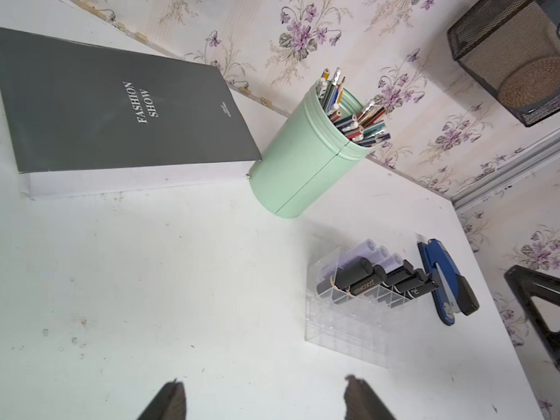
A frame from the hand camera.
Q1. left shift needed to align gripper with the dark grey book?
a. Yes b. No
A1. a

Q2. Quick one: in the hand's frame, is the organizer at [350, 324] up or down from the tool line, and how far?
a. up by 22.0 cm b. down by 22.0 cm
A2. b

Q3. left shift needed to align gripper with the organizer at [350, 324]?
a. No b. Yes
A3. a

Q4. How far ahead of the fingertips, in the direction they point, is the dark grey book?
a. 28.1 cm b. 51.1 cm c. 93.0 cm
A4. a

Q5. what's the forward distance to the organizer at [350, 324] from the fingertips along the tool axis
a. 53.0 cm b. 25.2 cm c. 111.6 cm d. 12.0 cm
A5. b

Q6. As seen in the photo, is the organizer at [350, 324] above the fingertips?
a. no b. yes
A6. b

